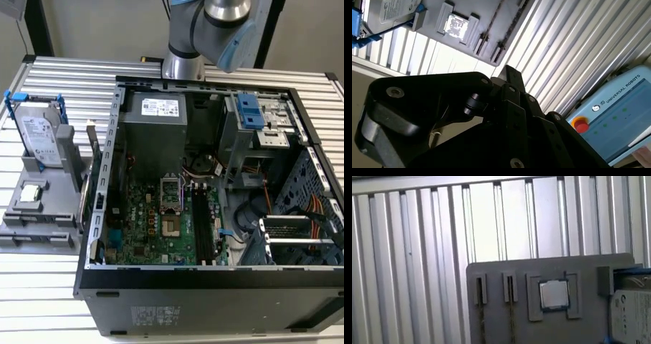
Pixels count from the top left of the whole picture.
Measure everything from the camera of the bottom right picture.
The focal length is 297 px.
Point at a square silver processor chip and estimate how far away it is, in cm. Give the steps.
Location: (554, 295)
Opposite edges: (554, 280), (555, 310)
Span in pixels = sqrt((555 - 554)^2 + (310 - 280)^2) = 30 px
Real span: about 3.5 cm
Depth = focal length * real span / span in pixels = 297 * 3.5 / 30 = 34.6 cm
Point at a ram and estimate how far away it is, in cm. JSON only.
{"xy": [513, 331], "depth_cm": 36.2}
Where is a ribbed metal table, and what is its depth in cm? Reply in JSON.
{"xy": [396, 300], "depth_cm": 37.3}
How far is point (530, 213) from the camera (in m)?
0.364
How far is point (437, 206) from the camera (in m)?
0.368
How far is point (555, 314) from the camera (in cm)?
36.2
